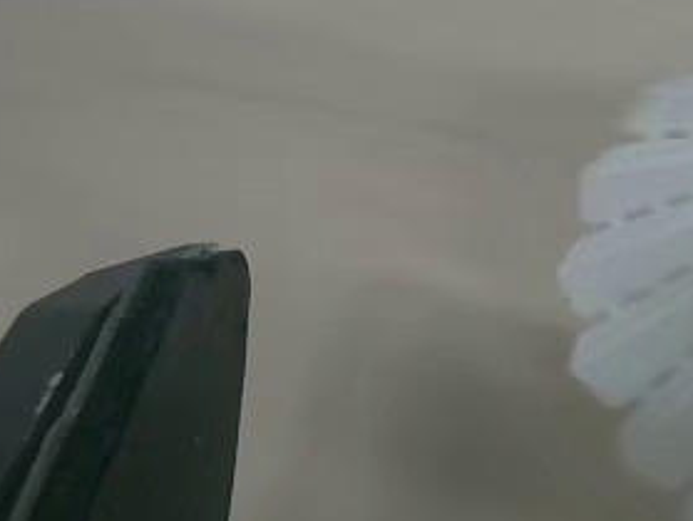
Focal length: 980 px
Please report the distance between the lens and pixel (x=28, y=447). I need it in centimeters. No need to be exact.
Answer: 6 centimeters
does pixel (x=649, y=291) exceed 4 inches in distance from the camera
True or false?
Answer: true
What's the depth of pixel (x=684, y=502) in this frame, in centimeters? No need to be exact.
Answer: 11 centimeters
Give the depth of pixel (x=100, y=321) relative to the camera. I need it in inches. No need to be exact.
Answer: 3 inches
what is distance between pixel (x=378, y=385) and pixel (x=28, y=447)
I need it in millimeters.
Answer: 69 millimeters
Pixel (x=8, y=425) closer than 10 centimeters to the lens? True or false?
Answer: true
